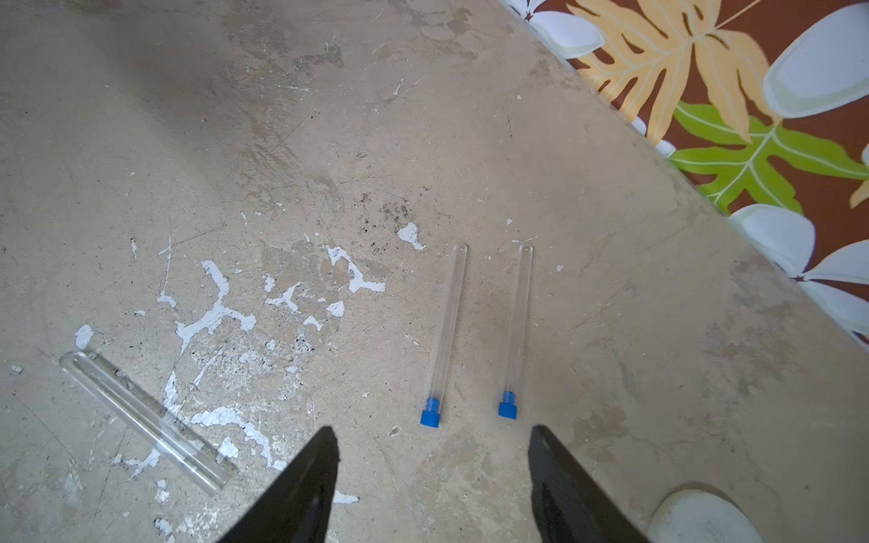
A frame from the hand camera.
1. Must the end effector translate rightward to align with the blue stopper at (508, 410)? (yes/no)
yes
2. From the fingertips, how far forward (along the gripper axis) is the test tube at (430, 419)?
11.4 cm
3. how much to nudge the hand left or right for the test tube at (430, 419)
0.4 cm to the left
4. How far in the gripper's pointing direction does the blue stopper at (508, 410) lie beyond the fingertips?
12.6 cm
